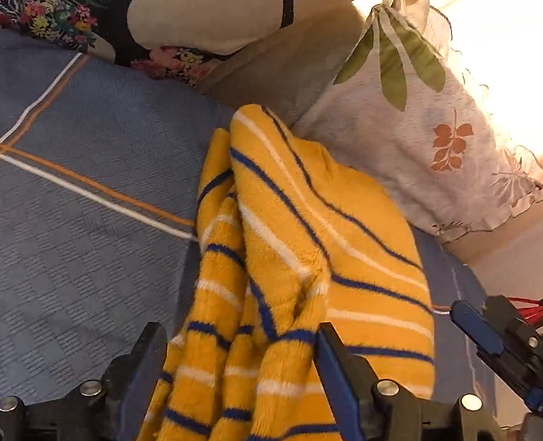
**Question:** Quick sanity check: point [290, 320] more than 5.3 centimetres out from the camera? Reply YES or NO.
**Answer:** YES

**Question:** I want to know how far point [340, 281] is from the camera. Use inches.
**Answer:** approx. 6.2 inches

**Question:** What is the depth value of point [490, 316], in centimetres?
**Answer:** approx. 18.4 centimetres

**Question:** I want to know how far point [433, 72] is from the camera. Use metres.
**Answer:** approx. 0.252 metres

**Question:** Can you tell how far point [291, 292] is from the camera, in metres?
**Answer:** approx. 0.118 metres

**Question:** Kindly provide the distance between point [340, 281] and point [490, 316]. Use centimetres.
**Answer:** approx. 14.6 centimetres

